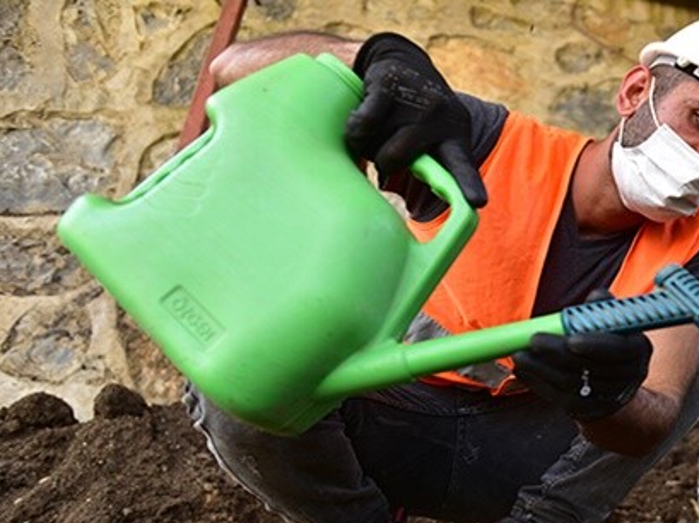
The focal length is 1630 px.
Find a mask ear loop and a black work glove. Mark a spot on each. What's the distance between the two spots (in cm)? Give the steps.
Mask ear loop: pixel (652, 113), depth ≈ 217.6 cm
Black work glove: pixel (411, 115), depth ≈ 179.2 cm
Difference in the image plane ≈ 28.5 cm
Depth difference = 217.6 - 179.2 = 38.4 cm
Distance = √(difference in the image plane² + depth difference²) = √(28.5² + 38.4²) = 47.8 cm
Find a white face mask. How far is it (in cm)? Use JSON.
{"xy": [662, 173], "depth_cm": 213.3}
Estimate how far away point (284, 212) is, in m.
1.678
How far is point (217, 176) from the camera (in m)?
1.690
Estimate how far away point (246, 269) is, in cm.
165.4
